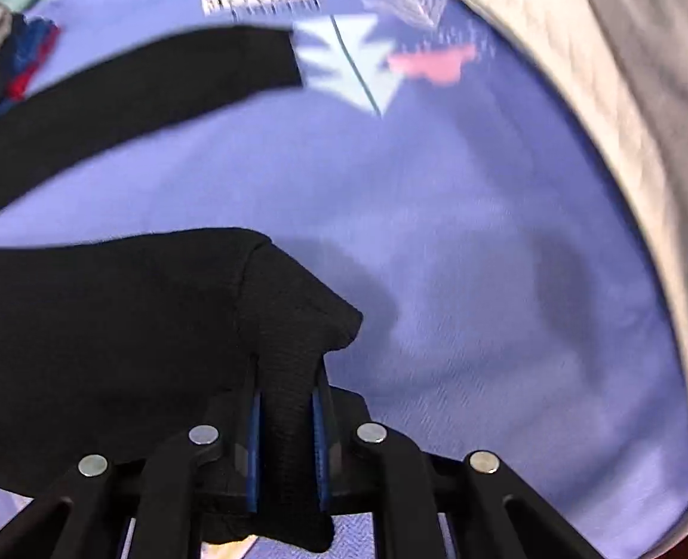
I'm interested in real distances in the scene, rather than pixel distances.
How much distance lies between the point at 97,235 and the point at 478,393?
0.25 metres

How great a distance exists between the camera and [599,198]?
0.22 meters

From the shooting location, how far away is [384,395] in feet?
0.53

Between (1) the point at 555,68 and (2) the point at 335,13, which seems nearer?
(1) the point at 555,68

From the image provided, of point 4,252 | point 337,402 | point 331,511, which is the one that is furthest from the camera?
point 4,252

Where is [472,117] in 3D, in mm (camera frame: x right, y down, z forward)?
(104, -124, 255)

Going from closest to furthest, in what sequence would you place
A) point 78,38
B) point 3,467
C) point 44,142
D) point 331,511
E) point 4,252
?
1. point 331,511
2. point 3,467
3. point 4,252
4. point 44,142
5. point 78,38

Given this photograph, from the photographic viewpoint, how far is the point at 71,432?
145mm

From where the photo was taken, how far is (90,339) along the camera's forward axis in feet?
0.52

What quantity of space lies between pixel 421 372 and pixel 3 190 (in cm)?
38.0

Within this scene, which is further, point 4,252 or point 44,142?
point 44,142

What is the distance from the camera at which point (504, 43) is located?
28.5cm

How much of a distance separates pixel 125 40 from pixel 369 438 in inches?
18.07

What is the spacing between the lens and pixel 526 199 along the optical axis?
0.720 feet

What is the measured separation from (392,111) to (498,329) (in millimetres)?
177

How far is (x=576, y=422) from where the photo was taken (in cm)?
14.8

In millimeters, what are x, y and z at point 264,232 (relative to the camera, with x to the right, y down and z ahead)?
(-46, -28, 209)

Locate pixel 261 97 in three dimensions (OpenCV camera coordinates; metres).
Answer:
(-0.062, -0.146, 0.264)

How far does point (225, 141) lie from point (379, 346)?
0.18 meters

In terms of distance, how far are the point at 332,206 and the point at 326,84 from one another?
130mm

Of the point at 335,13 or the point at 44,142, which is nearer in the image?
the point at 44,142

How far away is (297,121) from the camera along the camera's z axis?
0.826 feet

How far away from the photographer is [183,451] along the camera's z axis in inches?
2.60
